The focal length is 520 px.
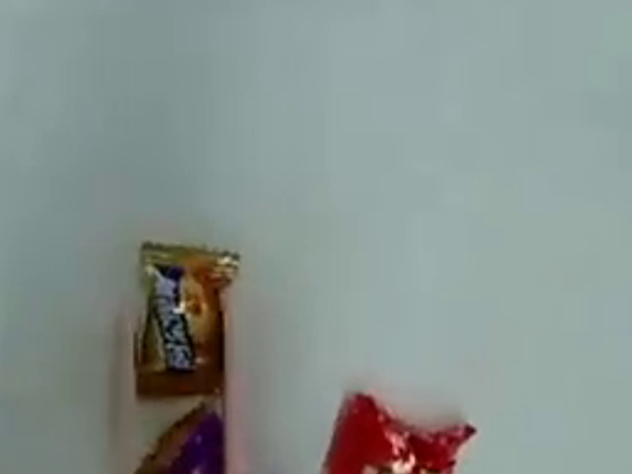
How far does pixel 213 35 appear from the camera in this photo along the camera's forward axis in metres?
0.152

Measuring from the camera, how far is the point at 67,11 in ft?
0.468

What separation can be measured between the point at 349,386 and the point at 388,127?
0.080 metres

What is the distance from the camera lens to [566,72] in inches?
7.18

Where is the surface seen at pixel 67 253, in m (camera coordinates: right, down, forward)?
(-0.070, 0.004, 0.136)

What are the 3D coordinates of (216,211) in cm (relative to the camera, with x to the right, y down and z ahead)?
(-2.8, -0.7, 14.7)

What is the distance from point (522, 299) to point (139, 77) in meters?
0.142

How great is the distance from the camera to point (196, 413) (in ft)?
0.438

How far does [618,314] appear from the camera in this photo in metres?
0.178

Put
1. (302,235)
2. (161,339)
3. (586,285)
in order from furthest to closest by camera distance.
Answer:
(586,285) → (302,235) → (161,339)

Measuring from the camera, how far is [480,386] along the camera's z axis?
0.529 ft

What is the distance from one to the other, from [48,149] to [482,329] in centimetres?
14.6

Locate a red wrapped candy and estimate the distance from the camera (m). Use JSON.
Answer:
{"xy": [396, 450], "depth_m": 0.143}

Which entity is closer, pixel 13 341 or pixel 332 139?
pixel 13 341

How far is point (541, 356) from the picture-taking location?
0.168 metres

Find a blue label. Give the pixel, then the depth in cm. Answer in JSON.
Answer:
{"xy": [176, 322], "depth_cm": 13.0}

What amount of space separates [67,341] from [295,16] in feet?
0.404

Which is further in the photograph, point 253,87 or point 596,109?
point 596,109

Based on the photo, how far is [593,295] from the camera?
175 mm
